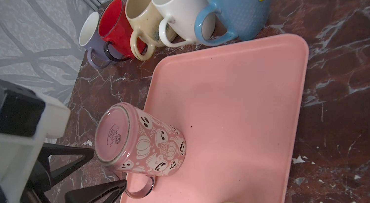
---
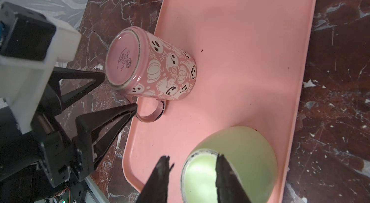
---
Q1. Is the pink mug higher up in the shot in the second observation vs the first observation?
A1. yes

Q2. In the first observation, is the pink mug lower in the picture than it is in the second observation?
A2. yes

